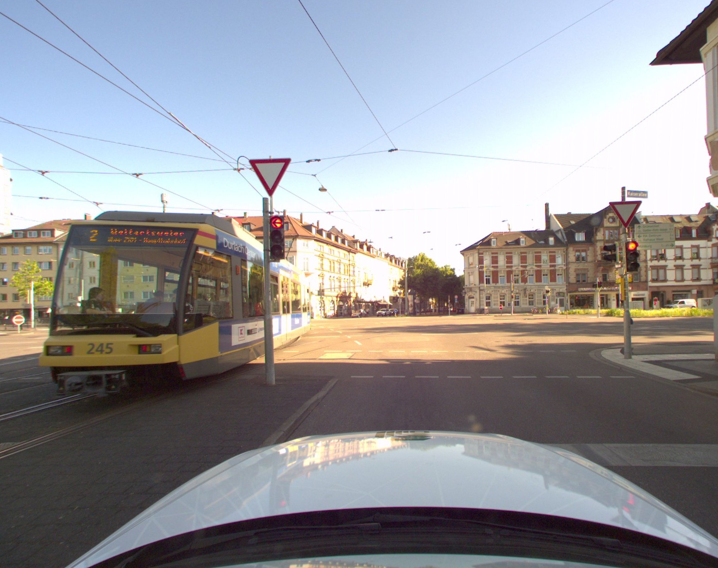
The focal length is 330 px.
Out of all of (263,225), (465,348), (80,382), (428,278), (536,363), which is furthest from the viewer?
(428,278)

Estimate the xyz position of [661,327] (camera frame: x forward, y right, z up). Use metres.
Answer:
(16.35, 16.69, -2.35)

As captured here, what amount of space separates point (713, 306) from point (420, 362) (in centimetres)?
692

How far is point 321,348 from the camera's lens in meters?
11.5

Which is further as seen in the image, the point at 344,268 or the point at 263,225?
the point at 344,268

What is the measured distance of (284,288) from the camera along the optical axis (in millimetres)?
11955

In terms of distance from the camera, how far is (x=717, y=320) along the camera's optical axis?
6.69 metres

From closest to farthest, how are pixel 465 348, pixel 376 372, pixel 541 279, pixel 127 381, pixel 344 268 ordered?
1. pixel 127 381
2. pixel 376 372
3. pixel 465 348
4. pixel 541 279
5. pixel 344 268

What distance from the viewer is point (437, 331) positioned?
18.1 meters

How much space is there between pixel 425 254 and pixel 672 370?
2531 inches

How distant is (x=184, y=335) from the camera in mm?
5650

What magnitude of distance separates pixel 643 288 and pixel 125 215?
69410 millimetres

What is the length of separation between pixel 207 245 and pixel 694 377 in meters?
9.53

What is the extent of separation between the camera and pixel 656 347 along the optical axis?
30.6 feet

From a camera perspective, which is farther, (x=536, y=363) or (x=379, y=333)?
(x=379, y=333)

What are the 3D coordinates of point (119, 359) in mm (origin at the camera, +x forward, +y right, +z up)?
(4974, -3260, -1043)

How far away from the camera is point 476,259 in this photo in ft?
183

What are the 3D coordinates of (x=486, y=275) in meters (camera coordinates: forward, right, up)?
(55.69, 22.29, 1.54)

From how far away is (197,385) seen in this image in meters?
6.37

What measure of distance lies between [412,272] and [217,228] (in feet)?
205

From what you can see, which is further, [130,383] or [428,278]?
[428,278]

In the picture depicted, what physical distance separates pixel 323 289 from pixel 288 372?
52.6 metres

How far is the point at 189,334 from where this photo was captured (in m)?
5.69
